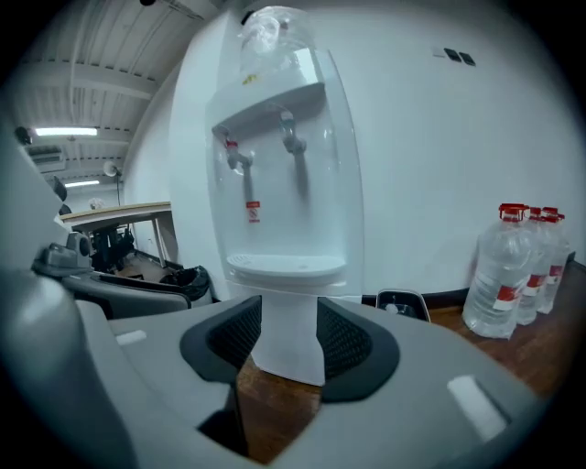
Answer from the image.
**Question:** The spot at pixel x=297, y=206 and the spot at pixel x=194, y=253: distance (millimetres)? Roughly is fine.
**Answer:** The vector from the spot at pixel x=297, y=206 to the spot at pixel x=194, y=253 has a length of 692 millimetres.

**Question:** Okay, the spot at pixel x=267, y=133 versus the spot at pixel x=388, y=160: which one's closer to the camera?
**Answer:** Of the spot at pixel x=267, y=133 and the spot at pixel x=388, y=160, the camera is closer to the spot at pixel x=267, y=133.

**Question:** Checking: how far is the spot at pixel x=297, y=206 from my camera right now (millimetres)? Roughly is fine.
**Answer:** Looking through the camera, the spot at pixel x=297, y=206 is about 233 millimetres away.

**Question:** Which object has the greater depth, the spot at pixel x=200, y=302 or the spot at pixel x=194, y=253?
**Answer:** Checking the spot at pixel x=200, y=302 against the spot at pixel x=194, y=253, the farther from the camera turns out to be the spot at pixel x=194, y=253.

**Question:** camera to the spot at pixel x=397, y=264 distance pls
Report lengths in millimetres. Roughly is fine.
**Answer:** The depth of the spot at pixel x=397, y=264 is 460 millimetres.

